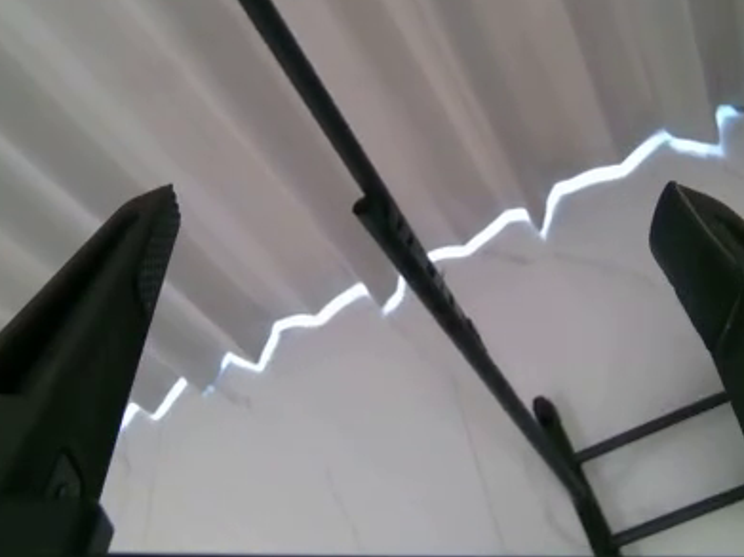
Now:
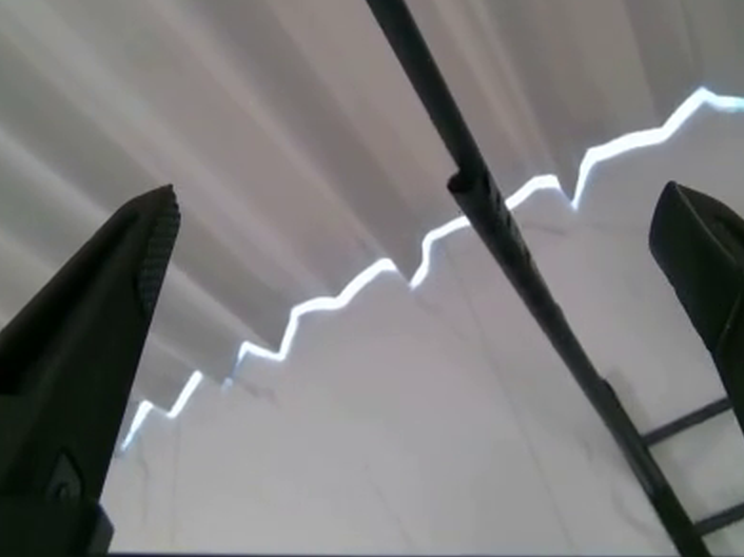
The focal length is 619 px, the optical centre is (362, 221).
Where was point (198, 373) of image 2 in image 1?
[183, 380]
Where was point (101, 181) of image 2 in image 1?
[93, 190]
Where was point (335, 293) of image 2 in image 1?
[315, 312]
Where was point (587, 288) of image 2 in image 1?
[542, 314]
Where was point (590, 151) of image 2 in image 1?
[557, 184]
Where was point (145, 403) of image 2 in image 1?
[132, 406]
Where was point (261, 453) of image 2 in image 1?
[234, 457]
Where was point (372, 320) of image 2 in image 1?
[346, 337]
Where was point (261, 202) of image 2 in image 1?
[245, 221]
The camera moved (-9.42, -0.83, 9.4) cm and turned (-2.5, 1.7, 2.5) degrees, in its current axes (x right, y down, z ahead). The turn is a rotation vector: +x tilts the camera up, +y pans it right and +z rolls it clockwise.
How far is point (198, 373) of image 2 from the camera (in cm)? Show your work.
Match in image 1: (183, 380)
Lens distortion: small
With the camera's turn undone = (183, 380) rotated by (2.5, -1.7, -2.5) degrees = (171, 361)
Parallax in x = 171 − 198 = -27 px
Pixels from centre = 171 − 362 = -191 px
Depth = (focal length × move right − pixels from centre × move ahead) ÷ parallax = (619 × (-9.42) − (-191) × 9.4) ÷ (-27) = (-5830.98 − (-1795.4)) ÷ (-27) = -4035.58 ÷ (-27) = 149.5 cm
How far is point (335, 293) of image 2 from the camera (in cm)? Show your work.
Match in image 1: (315, 312)
Lens distortion: small
With the camera's turn undone = (315, 312) rotated by (2.5, -1.7, -2.5) degrees = (300, 287)
Parallax in x = 300 − 335 = -35 px
Pixels from centre = 300 − 362 = -62 px
Depth = (focal length × move right − pixels from centre × move ahead) ÷ parallax = (619 × (-9.42) − (-62) × 9.4) ÷ (-35) = (-5830.98 − (-582.8)) ÷ (-35) = -5248.18 ÷ (-35) = 149.9 cm
